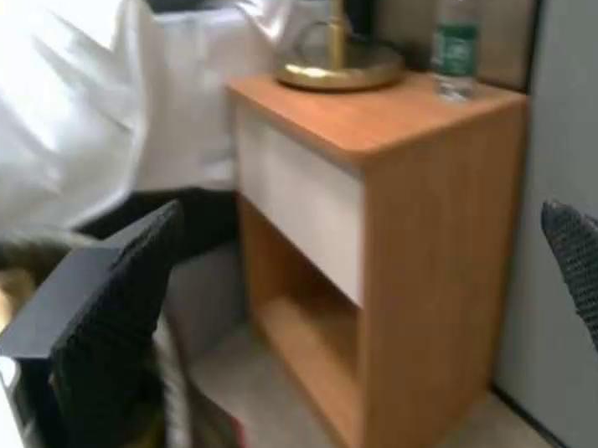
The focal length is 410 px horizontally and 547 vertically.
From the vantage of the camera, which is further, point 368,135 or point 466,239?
point 466,239

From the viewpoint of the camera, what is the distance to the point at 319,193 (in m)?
0.534

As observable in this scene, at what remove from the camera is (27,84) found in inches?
21.92

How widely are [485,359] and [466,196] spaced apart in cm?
29.2

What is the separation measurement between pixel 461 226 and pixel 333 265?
0.187m

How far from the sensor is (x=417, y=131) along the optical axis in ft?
1.532

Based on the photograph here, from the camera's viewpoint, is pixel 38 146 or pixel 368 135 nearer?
pixel 368 135

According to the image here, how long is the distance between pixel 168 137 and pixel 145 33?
0.156 metres

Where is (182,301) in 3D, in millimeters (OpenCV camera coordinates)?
(-228, 113, 817)

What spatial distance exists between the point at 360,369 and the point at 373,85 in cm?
31.7

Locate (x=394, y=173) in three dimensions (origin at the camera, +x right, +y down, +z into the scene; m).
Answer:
(0.110, -0.043, 0.457)

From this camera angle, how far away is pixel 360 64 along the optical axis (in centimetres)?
62.4

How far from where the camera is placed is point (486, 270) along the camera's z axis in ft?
2.069

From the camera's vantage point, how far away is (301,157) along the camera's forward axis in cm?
55.1

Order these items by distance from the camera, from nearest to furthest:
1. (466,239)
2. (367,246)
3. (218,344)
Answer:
(367,246) < (466,239) < (218,344)

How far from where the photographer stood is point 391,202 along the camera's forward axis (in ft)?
1.532

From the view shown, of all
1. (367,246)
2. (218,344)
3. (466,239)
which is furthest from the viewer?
(218,344)

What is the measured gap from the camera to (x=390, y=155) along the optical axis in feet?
1.464

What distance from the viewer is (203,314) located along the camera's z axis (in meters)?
0.861

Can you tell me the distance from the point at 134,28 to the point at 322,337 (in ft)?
1.720

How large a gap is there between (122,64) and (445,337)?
0.551 metres

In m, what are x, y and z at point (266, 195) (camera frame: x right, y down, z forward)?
(-0.053, -0.036, 0.682)

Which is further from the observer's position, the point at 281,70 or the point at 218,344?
the point at 218,344
